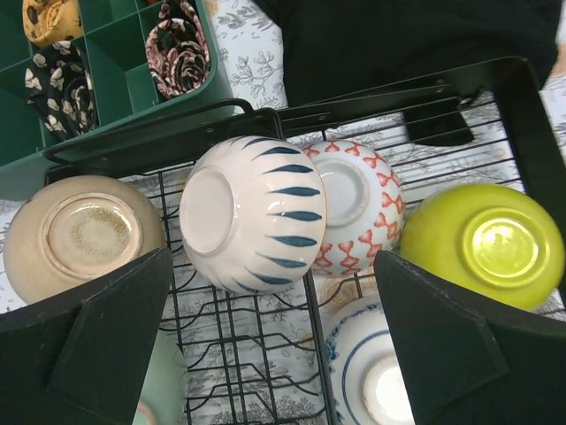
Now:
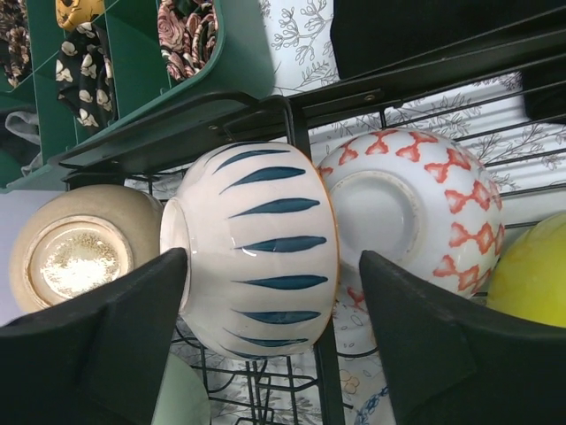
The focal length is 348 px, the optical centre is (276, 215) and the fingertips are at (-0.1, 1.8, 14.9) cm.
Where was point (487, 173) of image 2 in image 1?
[393, 169]
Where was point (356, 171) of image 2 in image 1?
[323, 159]
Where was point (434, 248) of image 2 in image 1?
[374, 206]
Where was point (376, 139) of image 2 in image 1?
[329, 143]
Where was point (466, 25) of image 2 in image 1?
[373, 81]
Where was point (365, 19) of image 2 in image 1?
[309, 69]
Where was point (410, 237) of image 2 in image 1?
[362, 198]
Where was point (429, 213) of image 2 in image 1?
[370, 184]
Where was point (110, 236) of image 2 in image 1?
[121, 211]
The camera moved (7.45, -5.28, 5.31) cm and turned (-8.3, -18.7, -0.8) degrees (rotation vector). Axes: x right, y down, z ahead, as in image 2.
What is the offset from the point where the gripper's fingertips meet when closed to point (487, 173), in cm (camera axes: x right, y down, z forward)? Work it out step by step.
Match in image 1: (393, 169)
Lens distortion: small
With the camera's turn undone = (393, 169) rotated by (8.3, 18.7, 0.8) degrees = (550, 104)
Disparity in y = 104 - 173 = -69 px
Pixels from centre = 104 - 215 = -111 px
Depth = (focal length * move down - pixels from centre * move ahead) / disparity = (348 * (-5.28) - (-111) * 5.31) / (-69) = (-1837.44 - (-589.41)) / (-69) = -1248.03 / (-69) = 18.1 cm
Right of the camera = (x - centre x) * depth / focal length = (487 - 276) * 18.1 / 348 = 11.0 cm
Down from the camera = (y - centre y) * depth / focal length = (173 - 215) * 18.1 / 348 = -2.2 cm
From the fingertips = (right, down, depth) - fingertips = (11.0, -2.2, 18.1) - (-0.1, 1.8, 14.9) = (11.1, -4.0, 3.2) cm
Is that point where the fingertips would close? no
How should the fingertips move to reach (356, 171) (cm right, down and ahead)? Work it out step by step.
Match in image 1: (323, 159)
Lens distortion: small
With the camera's turn undone = (323, 159) rotated by (8.3, 18.7, 0.8) degrees = (455, 98)
Disparity in x = 455 - 356 = 99 px
Pixels from centre = 455 - 276 = 179 px
Depth = (focal length * move right - pixels from centre * move ahead) / disparity = (348 * 7.45 - 179 * 5.31) / 99 = (2592.6 - 950.49) / 99 = 1642.11 / 99 = 16.6 cm
Right of the camera = (x - centre x) * depth / focal length = (356 - 276) * 16.6 / 348 = 3.8 cm
Down from the camera = (y - centre y) * depth / focal length = (171 - 215) * 16.6 / 348 = -2.1 cm
From the fingertips = (right, down, depth) - fingertips = (3.8, -2.1, 16.6) - (-0.1, 1.8, 14.9) = (3.9, -3.9, 1.7) cm
Is that point where the fingertips would close? no
